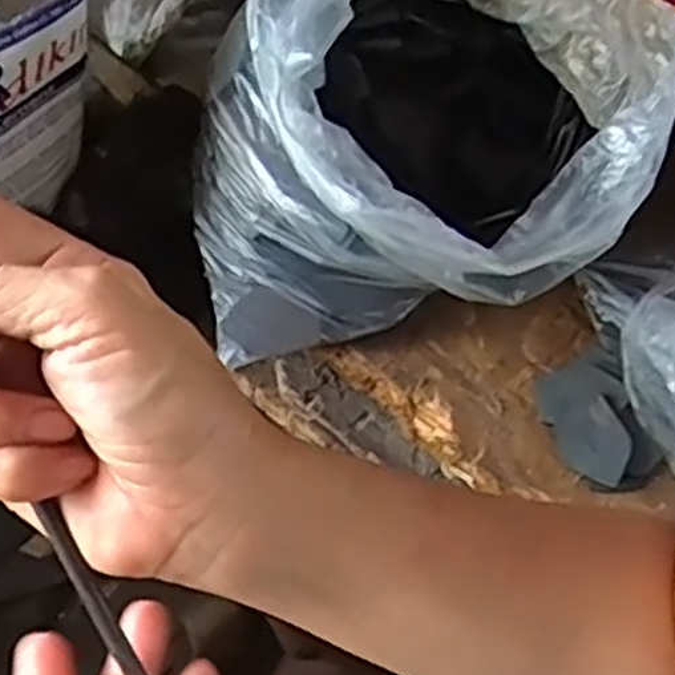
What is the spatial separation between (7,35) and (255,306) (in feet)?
0.610

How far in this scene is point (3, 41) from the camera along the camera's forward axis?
1.401 feet

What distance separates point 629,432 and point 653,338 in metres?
0.054

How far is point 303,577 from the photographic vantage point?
0.263m

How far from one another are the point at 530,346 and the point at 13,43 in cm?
32.6

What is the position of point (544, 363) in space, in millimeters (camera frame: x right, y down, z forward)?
(121, 15, 561)

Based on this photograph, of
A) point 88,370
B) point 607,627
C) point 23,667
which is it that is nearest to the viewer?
point 88,370

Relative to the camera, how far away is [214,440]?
9.49 inches

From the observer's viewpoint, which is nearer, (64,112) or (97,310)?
(97,310)

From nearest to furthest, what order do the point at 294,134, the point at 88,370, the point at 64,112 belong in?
the point at 88,370 → the point at 294,134 → the point at 64,112

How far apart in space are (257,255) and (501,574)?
0.261 metres

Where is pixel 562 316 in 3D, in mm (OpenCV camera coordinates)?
(137, -12, 584)

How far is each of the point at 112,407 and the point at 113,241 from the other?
0.377 metres

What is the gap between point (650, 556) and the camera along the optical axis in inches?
12.76

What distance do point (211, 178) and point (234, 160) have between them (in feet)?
0.094

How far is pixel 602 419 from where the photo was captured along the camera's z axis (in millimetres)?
527

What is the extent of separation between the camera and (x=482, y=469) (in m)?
0.521

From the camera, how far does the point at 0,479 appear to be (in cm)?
23.9

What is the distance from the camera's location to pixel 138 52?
78.3 cm

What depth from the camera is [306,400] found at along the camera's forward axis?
56.9 centimetres

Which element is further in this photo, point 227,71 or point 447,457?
point 447,457

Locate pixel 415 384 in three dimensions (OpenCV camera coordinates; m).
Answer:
(0.044, 0.027, 0.540)
